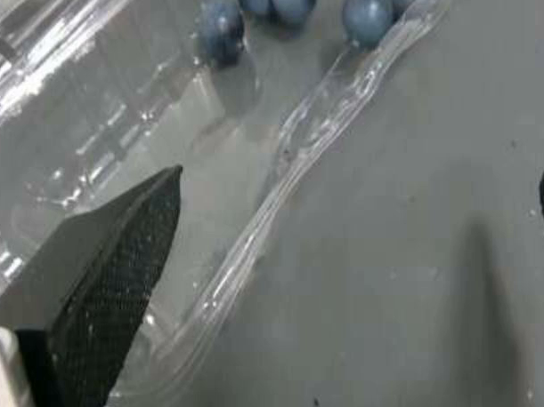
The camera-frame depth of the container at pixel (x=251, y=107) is 16.9 centimetres.
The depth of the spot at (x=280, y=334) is 13.1 centimetres.
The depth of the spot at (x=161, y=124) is 17.1 centimetres.
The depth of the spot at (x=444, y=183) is 14.4 centimetres.
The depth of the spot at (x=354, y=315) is 13.0 centimetres.
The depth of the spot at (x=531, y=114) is 15.1 centimetres.
